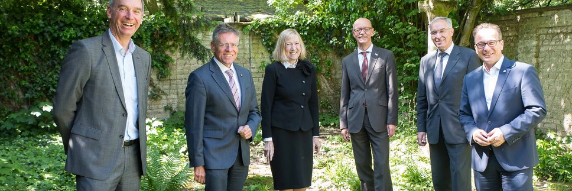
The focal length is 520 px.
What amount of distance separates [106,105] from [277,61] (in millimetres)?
1791

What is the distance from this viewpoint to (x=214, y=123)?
3.65 meters

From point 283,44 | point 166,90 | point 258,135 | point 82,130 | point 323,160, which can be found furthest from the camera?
point 166,90

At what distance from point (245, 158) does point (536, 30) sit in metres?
6.82

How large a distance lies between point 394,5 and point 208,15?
566cm

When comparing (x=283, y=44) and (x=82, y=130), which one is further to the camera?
(x=283, y=44)

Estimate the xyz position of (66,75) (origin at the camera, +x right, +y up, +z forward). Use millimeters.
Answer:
(-1173, 107, 2788)

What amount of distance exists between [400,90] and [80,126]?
7.58 m

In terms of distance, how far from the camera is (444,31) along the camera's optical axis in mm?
4371

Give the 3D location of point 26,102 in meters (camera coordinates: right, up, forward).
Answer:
(-5.31, -0.14, 10.68)

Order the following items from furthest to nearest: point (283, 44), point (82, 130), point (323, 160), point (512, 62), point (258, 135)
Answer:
point (258, 135) → point (323, 160) → point (283, 44) → point (512, 62) → point (82, 130)

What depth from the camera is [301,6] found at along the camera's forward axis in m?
14.5

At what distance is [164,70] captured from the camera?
11145mm

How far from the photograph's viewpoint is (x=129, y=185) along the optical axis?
306 centimetres

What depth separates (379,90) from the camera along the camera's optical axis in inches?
187

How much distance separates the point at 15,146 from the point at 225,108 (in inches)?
258

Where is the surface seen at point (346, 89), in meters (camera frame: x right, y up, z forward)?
(0.58, 0.06, 4.95)

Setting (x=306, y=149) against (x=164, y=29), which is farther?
(x=164, y=29)

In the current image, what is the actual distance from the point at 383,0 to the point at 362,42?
5043mm

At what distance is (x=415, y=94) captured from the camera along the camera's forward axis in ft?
28.8

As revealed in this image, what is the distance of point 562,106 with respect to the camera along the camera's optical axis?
326 inches

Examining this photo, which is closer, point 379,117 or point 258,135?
point 379,117

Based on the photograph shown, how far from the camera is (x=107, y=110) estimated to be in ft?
9.43
